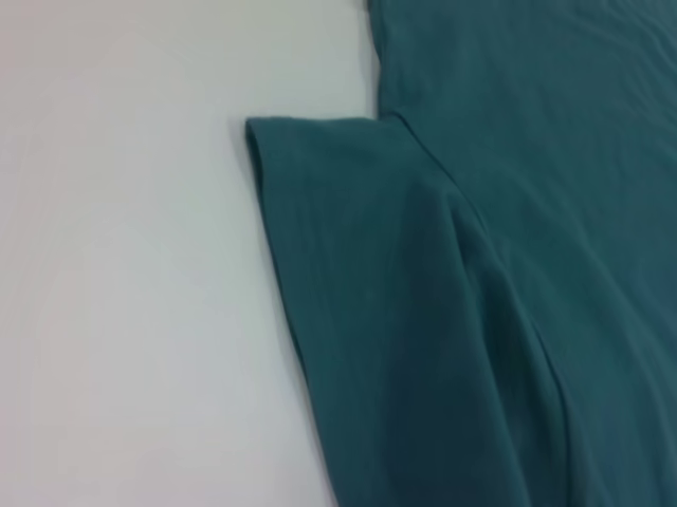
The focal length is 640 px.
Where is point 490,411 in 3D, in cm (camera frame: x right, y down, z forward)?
(5.6, 5.5, 23.0)

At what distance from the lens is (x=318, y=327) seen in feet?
0.756

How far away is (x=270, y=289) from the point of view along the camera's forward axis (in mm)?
230

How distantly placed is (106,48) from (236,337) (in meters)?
0.129

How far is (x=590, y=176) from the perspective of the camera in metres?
0.366

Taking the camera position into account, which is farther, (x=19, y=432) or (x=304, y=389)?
(x=304, y=389)

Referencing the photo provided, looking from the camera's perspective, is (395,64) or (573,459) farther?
(395,64)

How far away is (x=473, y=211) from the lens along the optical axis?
0.301 meters

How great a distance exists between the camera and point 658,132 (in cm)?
43.7

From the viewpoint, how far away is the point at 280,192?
255mm

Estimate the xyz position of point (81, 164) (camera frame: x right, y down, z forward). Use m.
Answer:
(-0.085, -0.032, 0.222)

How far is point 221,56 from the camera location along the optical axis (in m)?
0.282

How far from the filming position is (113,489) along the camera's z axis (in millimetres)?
174

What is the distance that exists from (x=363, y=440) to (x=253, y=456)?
0.132ft

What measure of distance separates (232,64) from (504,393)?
179mm

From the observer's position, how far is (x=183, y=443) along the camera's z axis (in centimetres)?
18.8

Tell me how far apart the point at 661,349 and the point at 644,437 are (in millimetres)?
55

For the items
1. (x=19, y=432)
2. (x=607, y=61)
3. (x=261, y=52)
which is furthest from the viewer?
(x=607, y=61)

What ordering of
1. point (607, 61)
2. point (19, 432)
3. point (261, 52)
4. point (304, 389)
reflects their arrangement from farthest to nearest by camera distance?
1. point (607, 61)
2. point (261, 52)
3. point (304, 389)
4. point (19, 432)

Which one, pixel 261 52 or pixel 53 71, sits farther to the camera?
pixel 261 52

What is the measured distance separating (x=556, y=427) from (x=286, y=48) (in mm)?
204

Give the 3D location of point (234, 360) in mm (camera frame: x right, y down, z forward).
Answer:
(-31, 34, 209)

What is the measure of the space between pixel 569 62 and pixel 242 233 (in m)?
0.299
